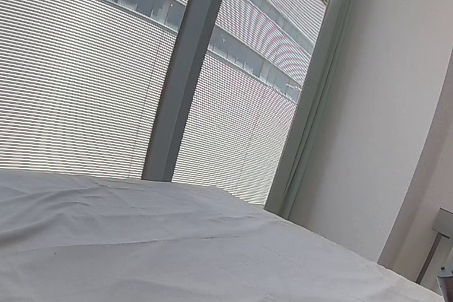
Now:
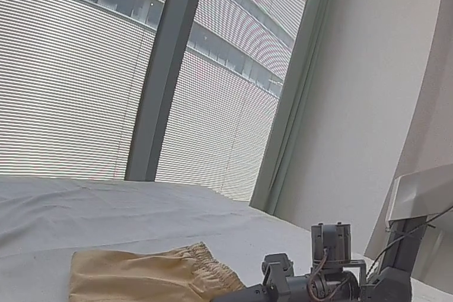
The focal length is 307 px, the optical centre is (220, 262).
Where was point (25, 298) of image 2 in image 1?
[45, 293]
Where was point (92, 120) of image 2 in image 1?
[112, 118]
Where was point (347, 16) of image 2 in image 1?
[367, 23]
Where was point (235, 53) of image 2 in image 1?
[253, 57]
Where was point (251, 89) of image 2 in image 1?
[268, 94]
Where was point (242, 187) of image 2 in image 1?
[257, 191]
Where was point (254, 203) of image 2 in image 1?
[269, 208]
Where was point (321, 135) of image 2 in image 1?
[338, 141]
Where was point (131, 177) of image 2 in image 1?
[148, 177]
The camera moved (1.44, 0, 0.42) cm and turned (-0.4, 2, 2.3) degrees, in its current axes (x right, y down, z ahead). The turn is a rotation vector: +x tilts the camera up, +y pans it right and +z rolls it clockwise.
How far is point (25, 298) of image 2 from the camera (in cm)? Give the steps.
In image 1: (45, 293)
Lens distortion: too large to triangulate
Depth by eye: about 37.3 cm
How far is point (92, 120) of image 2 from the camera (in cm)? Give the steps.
In image 1: (112, 118)
Lens distortion: too large to triangulate
Depth by eye: about 124.2 cm
